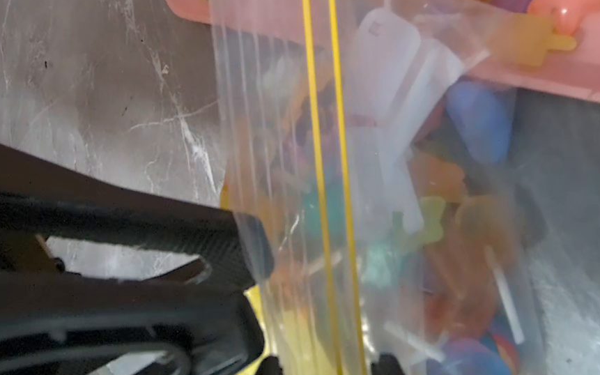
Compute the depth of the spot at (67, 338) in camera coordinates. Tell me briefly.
Roughly 0.096 metres.
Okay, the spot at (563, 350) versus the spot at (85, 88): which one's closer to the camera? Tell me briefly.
It's the spot at (563, 350).
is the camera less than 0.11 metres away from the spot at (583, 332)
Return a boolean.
False
